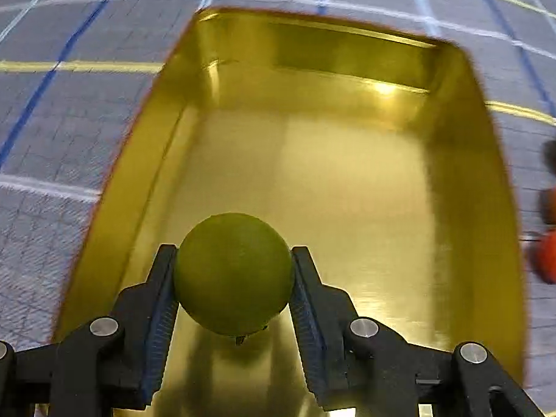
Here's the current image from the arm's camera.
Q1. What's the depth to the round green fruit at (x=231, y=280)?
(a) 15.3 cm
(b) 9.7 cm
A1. (b) 9.7 cm

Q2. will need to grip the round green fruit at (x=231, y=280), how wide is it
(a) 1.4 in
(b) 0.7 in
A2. (a) 1.4 in

